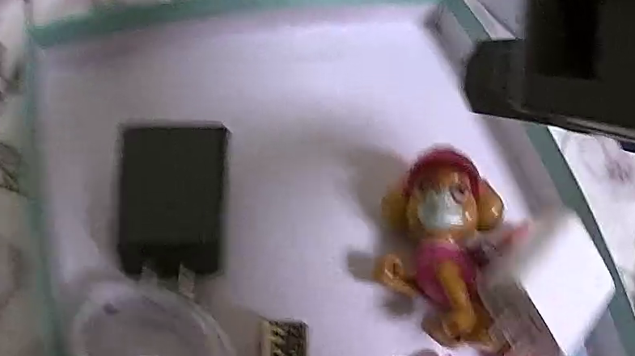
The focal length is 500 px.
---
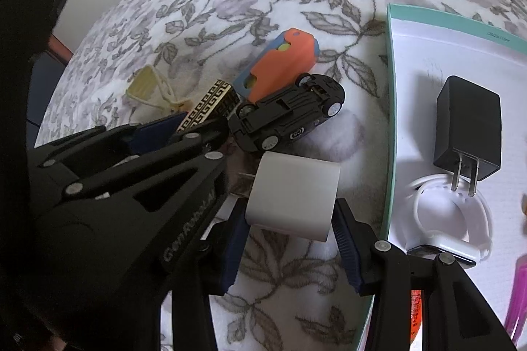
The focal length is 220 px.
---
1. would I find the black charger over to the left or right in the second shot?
Right.
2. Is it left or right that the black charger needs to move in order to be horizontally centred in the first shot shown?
Right.
